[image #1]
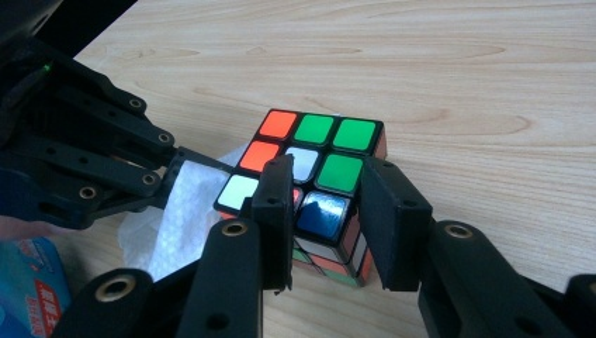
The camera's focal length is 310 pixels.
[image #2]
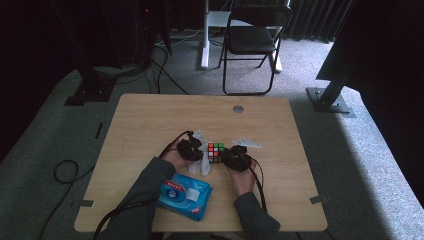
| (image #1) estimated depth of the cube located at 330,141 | 4.3in. |
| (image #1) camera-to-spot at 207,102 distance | 10.5in. |
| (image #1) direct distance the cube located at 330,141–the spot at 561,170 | 4.8in. |
